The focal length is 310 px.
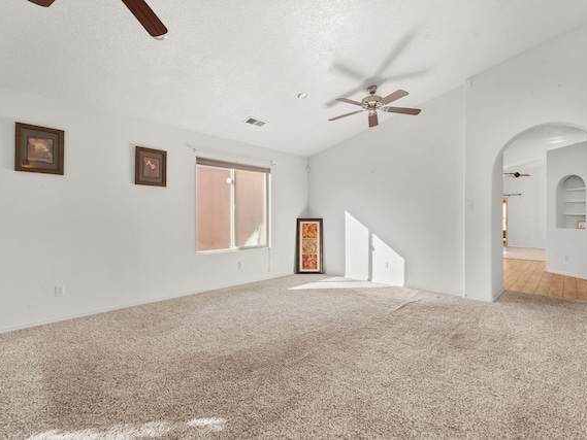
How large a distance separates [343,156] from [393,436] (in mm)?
5191

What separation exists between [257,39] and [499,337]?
374 centimetres

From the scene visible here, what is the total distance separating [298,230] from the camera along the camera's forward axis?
655cm

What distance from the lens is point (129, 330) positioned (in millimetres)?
3271

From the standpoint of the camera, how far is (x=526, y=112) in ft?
13.2

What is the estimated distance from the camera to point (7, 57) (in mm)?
2830

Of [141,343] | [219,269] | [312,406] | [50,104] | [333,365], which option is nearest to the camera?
[312,406]

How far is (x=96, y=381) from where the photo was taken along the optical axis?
2225 mm

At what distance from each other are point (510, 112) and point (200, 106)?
161 inches

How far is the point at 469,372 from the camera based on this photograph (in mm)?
2334

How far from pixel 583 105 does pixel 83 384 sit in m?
5.57

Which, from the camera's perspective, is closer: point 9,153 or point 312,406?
point 312,406

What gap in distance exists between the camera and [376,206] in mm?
5724

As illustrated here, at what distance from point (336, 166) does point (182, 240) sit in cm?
332

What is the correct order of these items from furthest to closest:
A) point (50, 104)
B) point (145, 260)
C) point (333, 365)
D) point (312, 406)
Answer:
point (145, 260)
point (50, 104)
point (333, 365)
point (312, 406)

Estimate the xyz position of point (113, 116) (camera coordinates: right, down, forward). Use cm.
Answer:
(-228, -131, 400)

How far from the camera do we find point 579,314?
3713 millimetres

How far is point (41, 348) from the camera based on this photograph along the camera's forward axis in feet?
9.25

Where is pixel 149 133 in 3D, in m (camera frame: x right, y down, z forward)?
(-1.99, -1.20, 4.34)

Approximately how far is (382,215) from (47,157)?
15.9 ft

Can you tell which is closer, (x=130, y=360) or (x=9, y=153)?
(x=130, y=360)

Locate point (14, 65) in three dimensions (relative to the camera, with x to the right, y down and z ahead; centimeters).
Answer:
(-261, -145, 295)

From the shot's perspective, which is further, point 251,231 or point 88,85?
point 251,231
